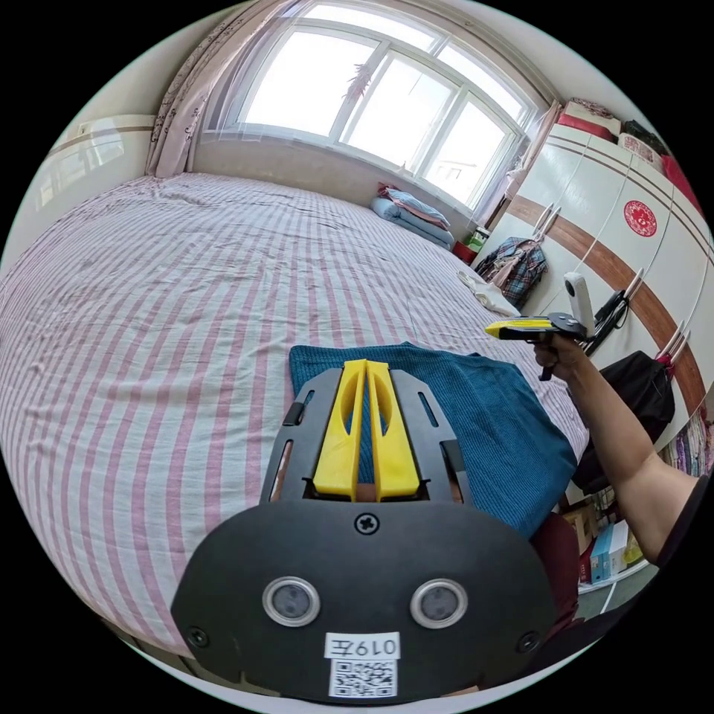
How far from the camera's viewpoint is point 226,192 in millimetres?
974

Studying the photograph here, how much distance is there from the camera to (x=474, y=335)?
0.755 m

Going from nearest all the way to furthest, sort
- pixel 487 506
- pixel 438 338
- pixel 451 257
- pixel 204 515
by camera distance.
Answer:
pixel 204 515, pixel 487 506, pixel 438 338, pixel 451 257

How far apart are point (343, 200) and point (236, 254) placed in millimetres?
2163

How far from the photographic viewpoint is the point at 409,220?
179.0cm

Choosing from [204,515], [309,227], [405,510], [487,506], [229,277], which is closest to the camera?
[405,510]

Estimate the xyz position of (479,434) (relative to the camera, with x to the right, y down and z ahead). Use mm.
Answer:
(250, 157, 381)

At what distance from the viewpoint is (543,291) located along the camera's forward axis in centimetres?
176.9

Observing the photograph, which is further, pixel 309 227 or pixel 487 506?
pixel 309 227

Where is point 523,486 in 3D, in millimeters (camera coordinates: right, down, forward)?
(333, 257, 300)

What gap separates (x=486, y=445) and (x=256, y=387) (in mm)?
450

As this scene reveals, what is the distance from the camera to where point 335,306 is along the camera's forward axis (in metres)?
0.518

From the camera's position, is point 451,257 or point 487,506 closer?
point 487,506

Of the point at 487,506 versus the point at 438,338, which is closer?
the point at 487,506

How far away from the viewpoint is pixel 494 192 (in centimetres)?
231.8

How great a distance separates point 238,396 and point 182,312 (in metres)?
0.234

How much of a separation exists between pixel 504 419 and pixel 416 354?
0.292 meters

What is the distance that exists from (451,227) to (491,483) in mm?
3297

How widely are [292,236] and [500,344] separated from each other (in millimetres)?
1001

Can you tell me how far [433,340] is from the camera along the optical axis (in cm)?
58.4

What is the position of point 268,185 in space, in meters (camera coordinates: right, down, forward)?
(-0.859, -1.642, 1.454)

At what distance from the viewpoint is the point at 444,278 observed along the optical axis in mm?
1122

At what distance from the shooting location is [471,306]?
98.8cm
